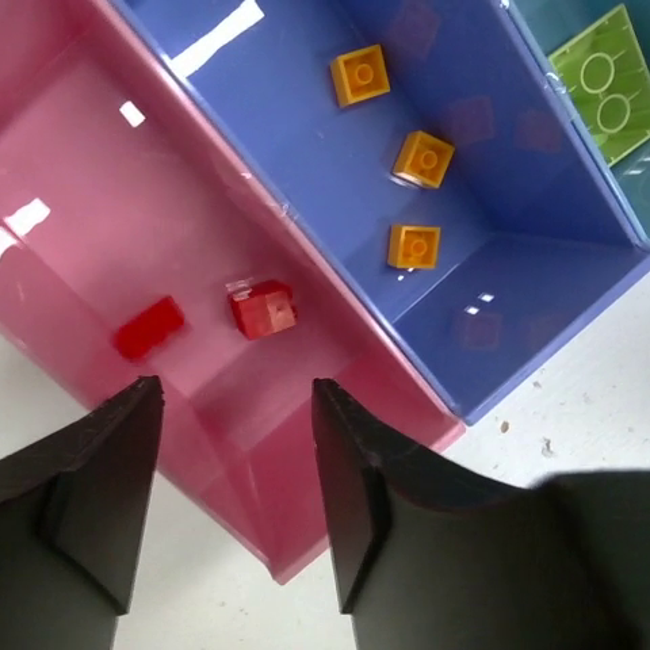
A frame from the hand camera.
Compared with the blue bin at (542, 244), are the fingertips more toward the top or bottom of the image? Bottom.
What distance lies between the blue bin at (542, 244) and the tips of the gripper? 0.129 m.
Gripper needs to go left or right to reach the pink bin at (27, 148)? Left.
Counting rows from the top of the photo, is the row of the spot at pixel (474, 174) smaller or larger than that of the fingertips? Smaller.
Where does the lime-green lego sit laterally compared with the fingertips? Right 0.131 m.
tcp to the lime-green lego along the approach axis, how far 0.108 m.
